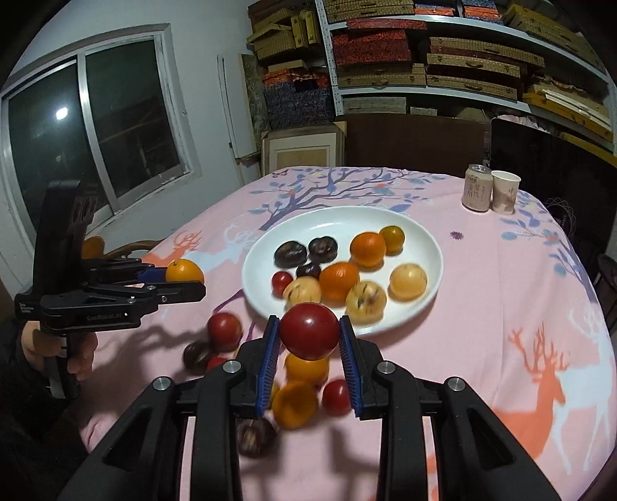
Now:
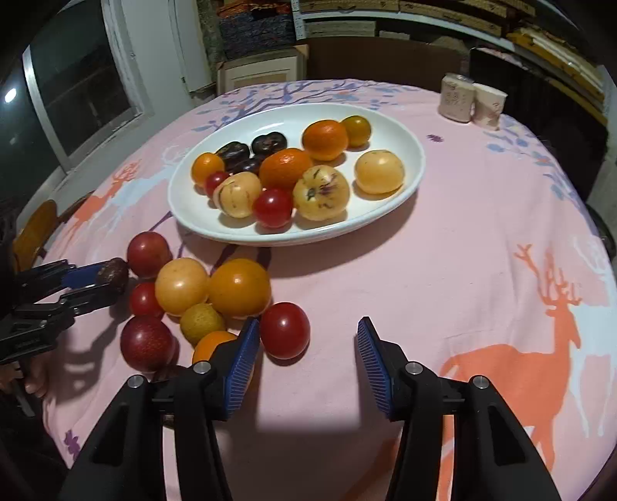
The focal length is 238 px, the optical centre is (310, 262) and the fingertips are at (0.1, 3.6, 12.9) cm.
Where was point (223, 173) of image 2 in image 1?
[287, 272]
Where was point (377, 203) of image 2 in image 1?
[406, 307]
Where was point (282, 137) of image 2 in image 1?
[334, 242]
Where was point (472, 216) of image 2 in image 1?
[479, 309]
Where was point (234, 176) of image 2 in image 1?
[299, 279]
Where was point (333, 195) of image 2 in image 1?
[375, 304]
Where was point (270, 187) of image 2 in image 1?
[328, 292]
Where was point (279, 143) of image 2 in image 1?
[331, 247]
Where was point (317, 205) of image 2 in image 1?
[364, 311]
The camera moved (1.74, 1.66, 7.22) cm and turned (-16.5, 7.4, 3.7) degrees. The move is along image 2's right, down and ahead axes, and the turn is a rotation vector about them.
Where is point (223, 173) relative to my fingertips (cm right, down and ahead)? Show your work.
Match in image 1: (287, 272)
Lens distortion: too large to triangulate
Depth ≈ 19.6 cm
Right of the camera ≈ -7.9 cm
Down from the camera ≈ -8.2 cm
Offset = (right, down, depth) - fingertips = (-7.9, -8.2, 19.6) - (0.1, 3.6, 12.9) = (-8.0, -11.8, 6.7) cm
Between the fingers? no
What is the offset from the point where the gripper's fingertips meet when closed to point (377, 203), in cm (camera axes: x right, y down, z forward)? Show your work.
Match in image 1: (406, 307)
Lens distortion: too large to triangulate
Depth ≈ 18.3 cm
Right of the camera ≈ 5.5 cm
Down from the camera ≈ -4.8 cm
Offset = (right, down, depth) - fingertips = (5.5, -4.8, 18.3) - (0.1, 3.6, 12.9) = (5.4, -8.4, 5.4) cm
Between the fingers? no
